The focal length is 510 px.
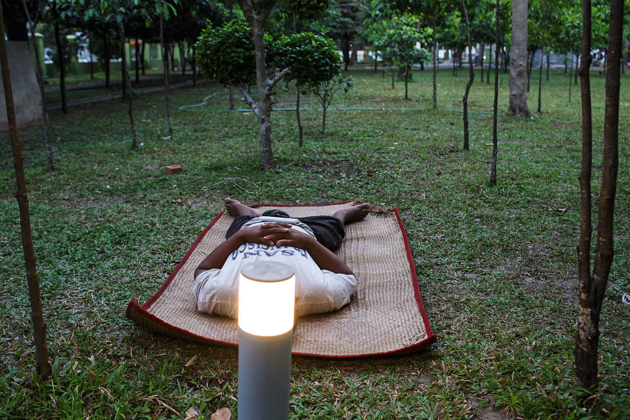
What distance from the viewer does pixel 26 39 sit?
11071 mm

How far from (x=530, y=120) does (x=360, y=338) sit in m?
8.42

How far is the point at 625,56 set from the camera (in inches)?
1048

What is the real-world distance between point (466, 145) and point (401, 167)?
139 cm

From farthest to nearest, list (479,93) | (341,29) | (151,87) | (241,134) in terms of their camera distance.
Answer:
(341,29), (151,87), (479,93), (241,134)

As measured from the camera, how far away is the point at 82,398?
2.26 metres

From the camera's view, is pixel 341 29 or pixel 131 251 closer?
pixel 131 251

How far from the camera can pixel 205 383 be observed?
238 cm

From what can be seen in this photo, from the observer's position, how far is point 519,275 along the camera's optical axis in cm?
341

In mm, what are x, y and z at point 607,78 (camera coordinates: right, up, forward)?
(1169, 526, 2020)

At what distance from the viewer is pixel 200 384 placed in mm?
2360

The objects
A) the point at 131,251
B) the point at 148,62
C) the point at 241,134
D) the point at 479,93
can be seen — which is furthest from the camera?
the point at 148,62

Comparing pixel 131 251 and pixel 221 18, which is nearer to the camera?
pixel 131 251

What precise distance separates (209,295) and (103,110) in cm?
1096

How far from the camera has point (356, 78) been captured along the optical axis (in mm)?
21733

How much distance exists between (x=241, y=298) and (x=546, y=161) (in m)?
5.79

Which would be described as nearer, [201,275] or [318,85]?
[201,275]

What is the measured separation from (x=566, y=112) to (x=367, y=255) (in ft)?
29.4

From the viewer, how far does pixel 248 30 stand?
6.15 metres

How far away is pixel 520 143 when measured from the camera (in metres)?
7.54

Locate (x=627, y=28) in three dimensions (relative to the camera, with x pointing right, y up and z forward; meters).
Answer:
(12.06, 7.03, 19.44)

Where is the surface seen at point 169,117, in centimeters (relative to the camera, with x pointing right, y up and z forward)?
(-252, 160, 885)

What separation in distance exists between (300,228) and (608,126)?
1.88 meters
